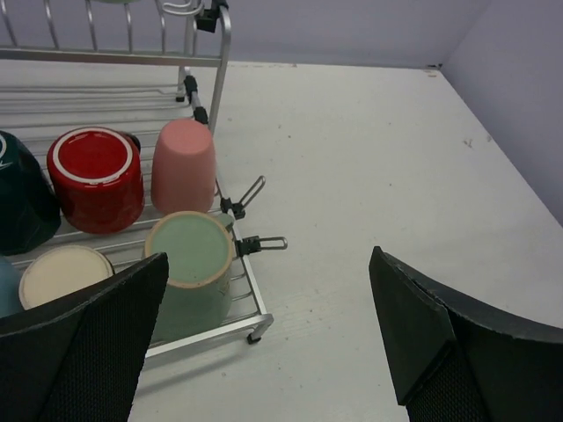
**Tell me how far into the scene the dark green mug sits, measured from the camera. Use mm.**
~296 mm.

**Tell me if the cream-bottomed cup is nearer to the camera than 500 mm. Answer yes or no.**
Yes.

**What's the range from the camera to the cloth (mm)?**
Cloth not visible.

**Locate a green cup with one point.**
(x=189, y=264)

